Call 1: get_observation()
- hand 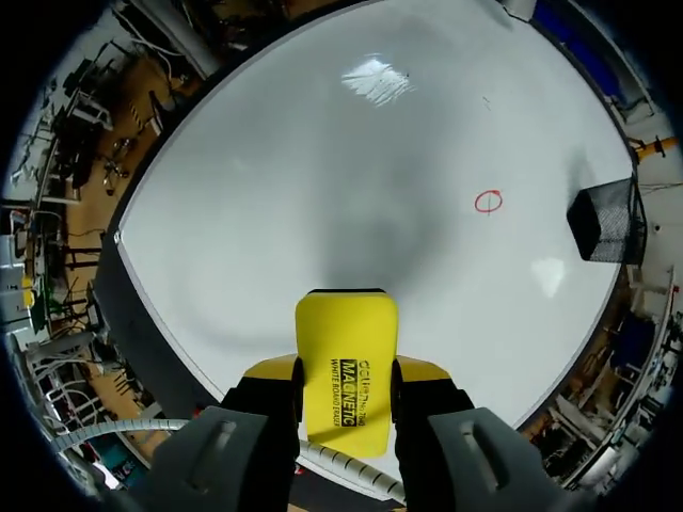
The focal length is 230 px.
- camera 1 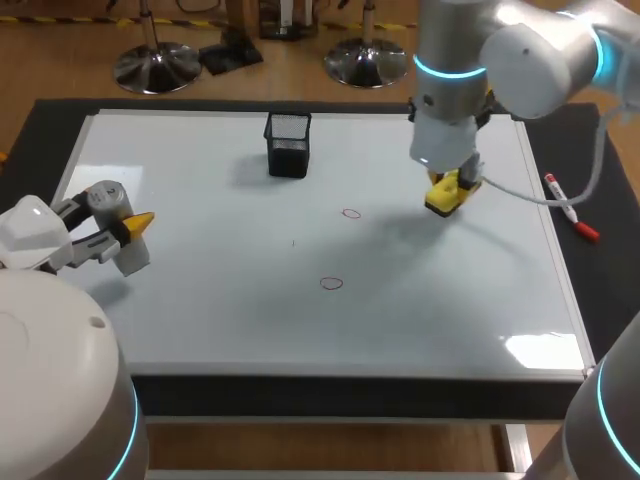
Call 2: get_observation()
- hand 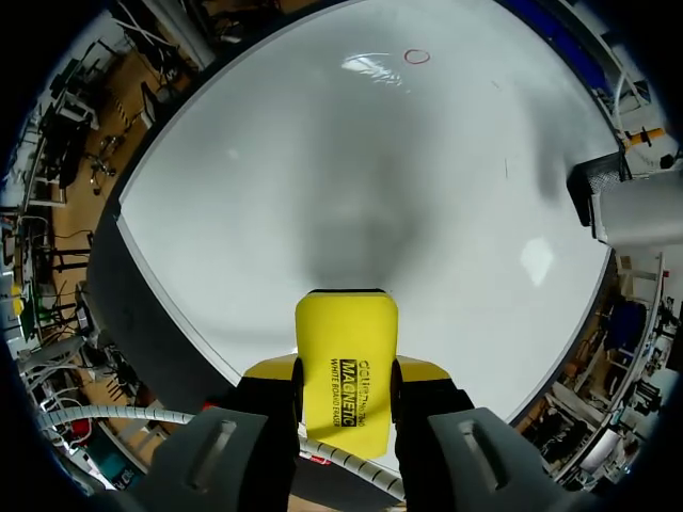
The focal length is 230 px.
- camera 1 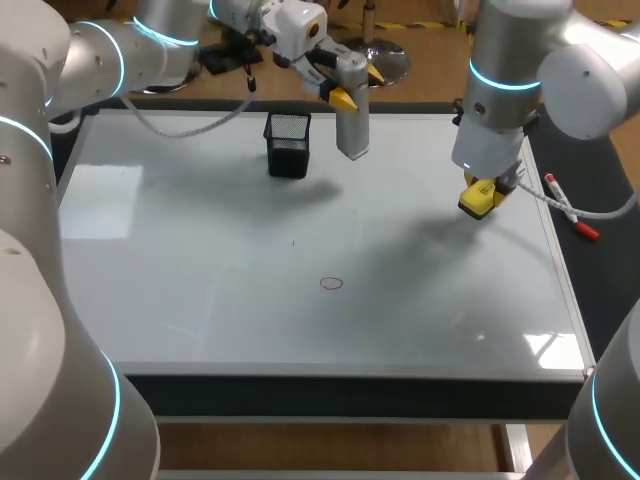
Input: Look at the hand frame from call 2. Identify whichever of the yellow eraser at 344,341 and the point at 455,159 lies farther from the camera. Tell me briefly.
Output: Farther: the point at 455,159
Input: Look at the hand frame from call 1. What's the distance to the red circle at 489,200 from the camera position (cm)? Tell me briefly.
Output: Its depth is about 16.7 cm.
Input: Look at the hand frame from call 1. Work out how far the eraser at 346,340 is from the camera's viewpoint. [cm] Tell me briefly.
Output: 9.4 cm, roughly.
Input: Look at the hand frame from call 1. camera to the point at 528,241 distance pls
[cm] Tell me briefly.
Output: 16.6 cm from the camera.
